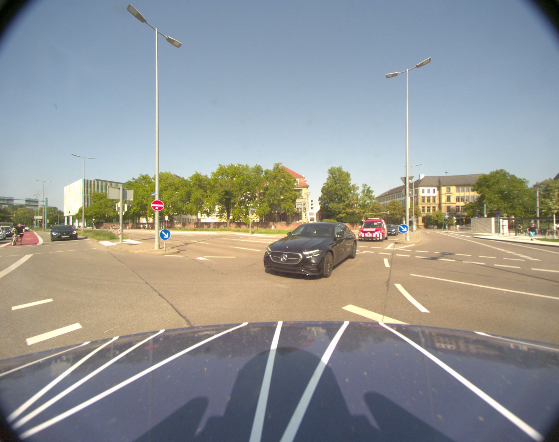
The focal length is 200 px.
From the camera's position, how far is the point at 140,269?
728 centimetres

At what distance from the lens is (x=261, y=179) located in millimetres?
52947

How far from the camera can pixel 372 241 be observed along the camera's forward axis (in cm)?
1582

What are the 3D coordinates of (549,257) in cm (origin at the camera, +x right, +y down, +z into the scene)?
(1153, 148, 843)

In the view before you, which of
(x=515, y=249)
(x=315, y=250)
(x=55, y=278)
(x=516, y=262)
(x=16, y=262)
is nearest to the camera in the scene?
(x=315, y=250)

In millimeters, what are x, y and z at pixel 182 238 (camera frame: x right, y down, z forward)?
(-10536, 1597, 21005)

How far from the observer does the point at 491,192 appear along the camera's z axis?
67.9 m

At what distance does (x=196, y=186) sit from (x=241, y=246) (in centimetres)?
4849

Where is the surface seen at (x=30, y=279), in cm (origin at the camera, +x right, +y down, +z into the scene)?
(-800, 179, 628)

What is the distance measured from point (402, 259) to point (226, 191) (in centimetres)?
3265

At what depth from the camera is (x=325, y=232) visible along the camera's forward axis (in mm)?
8584

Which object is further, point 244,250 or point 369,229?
point 369,229

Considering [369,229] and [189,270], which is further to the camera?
[369,229]

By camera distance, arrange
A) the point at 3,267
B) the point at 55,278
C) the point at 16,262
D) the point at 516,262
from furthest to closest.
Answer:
the point at 16,262
the point at 3,267
the point at 516,262
the point at 55,278

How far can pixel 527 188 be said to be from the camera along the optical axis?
216ft

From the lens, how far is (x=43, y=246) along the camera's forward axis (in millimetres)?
15591

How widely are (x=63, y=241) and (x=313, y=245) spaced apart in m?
26.6

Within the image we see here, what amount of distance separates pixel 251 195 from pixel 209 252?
50.9 meters

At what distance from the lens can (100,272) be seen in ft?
22.8

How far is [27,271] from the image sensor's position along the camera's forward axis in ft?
24.3

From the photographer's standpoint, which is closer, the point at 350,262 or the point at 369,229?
the point at 350,262

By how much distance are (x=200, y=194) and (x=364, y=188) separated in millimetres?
51575

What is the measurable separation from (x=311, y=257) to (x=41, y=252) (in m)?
16.8
